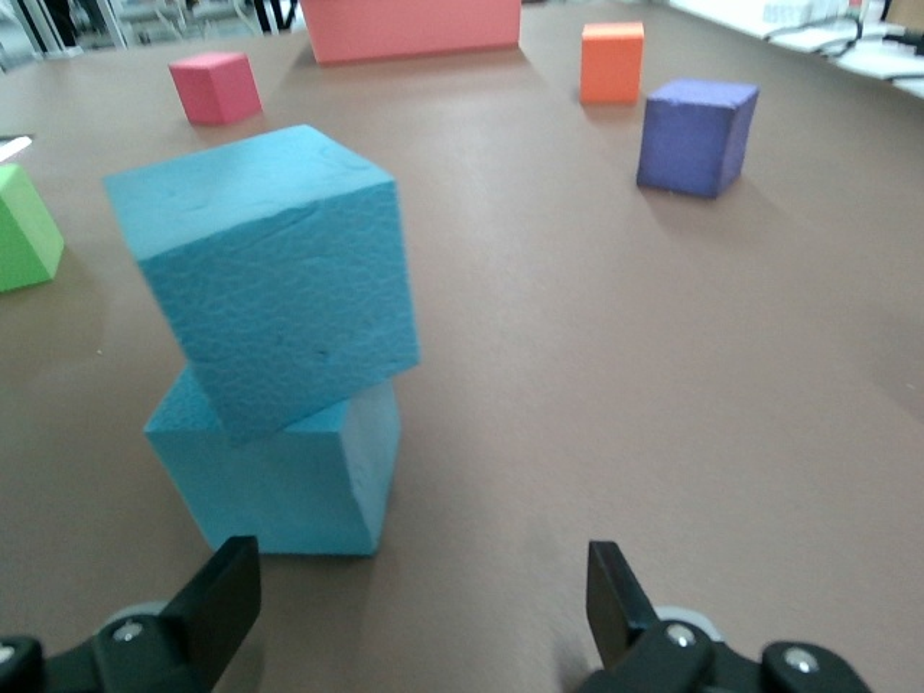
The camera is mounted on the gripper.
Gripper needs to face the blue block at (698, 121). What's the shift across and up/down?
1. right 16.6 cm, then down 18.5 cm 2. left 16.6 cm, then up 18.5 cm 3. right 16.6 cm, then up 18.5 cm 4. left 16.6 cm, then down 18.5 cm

3. right 16.6 cm, then up 18.5 cm

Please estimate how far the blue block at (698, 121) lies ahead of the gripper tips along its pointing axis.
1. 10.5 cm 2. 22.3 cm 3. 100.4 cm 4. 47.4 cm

2. 22.3 cm

